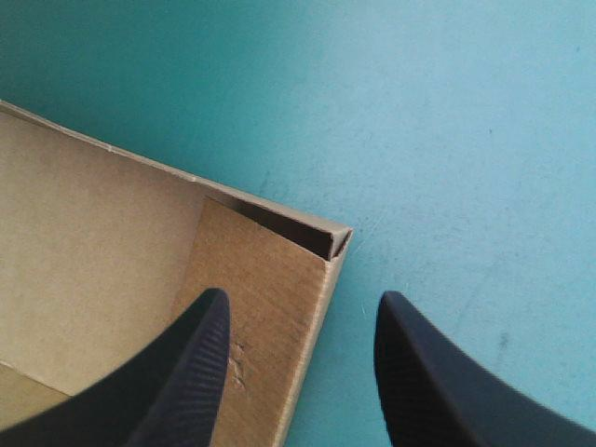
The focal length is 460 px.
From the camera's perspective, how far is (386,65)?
345mm

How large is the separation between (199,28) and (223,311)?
0.304m

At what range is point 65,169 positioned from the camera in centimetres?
35.3

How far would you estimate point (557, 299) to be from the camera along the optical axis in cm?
31.3

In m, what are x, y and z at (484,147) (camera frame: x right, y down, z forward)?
(0.134, -0.039, 0.331)

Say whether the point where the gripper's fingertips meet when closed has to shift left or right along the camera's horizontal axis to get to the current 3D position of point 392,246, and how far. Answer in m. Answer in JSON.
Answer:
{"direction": "right", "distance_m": 0.067}

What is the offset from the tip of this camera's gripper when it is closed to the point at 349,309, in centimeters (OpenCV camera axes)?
(3.6, 4.4, 20.3)

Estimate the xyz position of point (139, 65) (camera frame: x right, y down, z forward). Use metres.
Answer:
(-0.123, -0.107, 0.363)

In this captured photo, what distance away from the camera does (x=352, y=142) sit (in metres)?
0.341

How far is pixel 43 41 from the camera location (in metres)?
0.372

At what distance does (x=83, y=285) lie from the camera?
34.0 cm

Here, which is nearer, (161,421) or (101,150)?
(161,421)

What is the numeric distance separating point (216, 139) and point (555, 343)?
27.6cm

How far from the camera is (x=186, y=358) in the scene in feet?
0.275

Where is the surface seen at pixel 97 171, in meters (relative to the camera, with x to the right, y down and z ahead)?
(-0.151, -0.023, 0.350)

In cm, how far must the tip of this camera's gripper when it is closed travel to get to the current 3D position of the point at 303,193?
22.0

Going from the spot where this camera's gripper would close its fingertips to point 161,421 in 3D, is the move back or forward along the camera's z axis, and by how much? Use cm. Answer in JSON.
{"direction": "back", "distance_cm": 5.6}

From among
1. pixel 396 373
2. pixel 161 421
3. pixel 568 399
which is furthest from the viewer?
pixel 568 399

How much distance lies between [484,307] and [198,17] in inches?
11.90

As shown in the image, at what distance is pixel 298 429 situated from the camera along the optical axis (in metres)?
0.317

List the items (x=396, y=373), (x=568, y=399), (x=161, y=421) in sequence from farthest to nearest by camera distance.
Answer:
(x=568, y=399)
(x=396, y=373)
(x=161, y=421)

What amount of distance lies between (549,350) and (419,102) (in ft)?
0.628

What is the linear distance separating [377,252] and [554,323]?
0.125 metres

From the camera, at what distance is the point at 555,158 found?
32.4 centimetres

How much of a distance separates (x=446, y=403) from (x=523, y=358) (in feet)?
0.921
